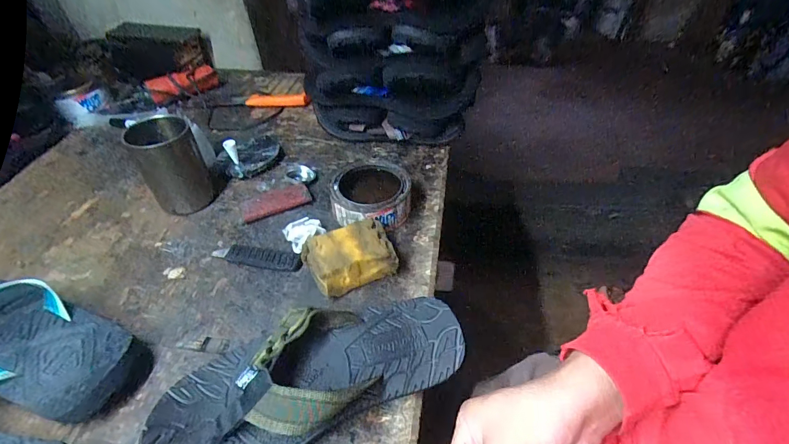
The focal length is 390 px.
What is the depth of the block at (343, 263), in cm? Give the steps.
Opposite edges: (311, 274), (390, 240)
Actual size ≈ 9.6 cm
Size in the image = √((390 − 311)² + (274 − 240)²) = 86 px
Depth = focal length × actual size / size in the image = 390 × 9.6 / 86 = 43.5 cm
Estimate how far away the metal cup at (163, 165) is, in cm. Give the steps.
Opposite edges: (149, 117), (203, 209)
Actual size ≈ 13.9 cm
Size in the image = √((203 − 149)² + (209 − 117)²) = 107 px
Depth = focal length × actual size / size in the image = 390 × 13.9 / 107 = 50.7 cm
